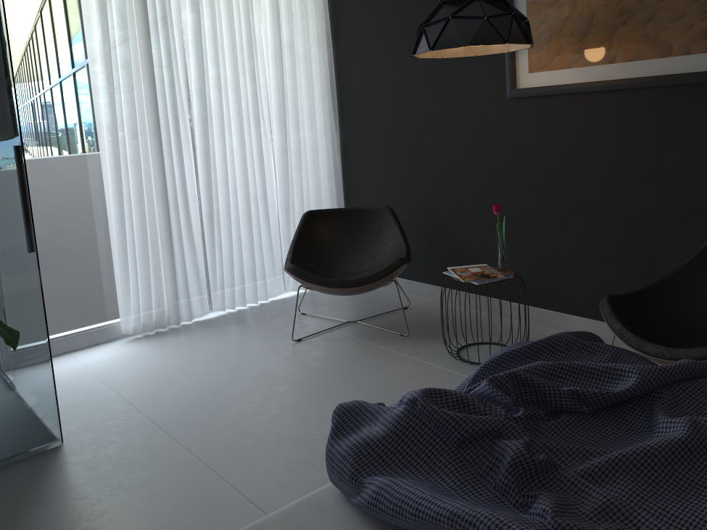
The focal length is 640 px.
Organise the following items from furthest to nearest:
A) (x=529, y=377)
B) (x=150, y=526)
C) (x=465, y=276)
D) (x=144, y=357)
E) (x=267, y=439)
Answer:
(x=144, y=357) → (x=465, y=276) → (x=267, y=439) → (x=150, y=526) → (x=529, y=377)

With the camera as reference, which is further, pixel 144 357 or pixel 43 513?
pixel 144 357

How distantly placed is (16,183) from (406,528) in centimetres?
207

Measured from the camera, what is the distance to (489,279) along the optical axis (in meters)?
3.21

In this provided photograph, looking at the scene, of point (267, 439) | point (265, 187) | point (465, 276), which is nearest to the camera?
point (267, 439)

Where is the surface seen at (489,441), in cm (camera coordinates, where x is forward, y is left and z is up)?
(140, -29, -37)

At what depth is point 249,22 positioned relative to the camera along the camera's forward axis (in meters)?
4.25

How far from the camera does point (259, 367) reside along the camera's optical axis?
3.48 meters

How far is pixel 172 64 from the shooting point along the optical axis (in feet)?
13.0

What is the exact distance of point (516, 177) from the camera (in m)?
3.74

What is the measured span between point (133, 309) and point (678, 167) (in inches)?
127

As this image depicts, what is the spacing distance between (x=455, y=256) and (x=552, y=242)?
0.76 m

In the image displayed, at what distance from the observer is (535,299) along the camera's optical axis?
383 centimetres

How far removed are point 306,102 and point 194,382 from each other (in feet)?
7.58

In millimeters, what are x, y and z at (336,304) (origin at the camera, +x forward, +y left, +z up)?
(4537, 122, -271)

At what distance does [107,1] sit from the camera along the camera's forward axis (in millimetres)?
3695

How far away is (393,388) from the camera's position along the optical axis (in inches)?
123

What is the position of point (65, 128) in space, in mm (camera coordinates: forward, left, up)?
(3771, 1728, 816)

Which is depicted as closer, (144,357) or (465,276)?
(465,276)

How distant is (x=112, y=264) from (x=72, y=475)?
179cm

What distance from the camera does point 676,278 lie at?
2881mm

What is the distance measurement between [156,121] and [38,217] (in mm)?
900

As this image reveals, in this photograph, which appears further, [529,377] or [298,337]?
[298,337]
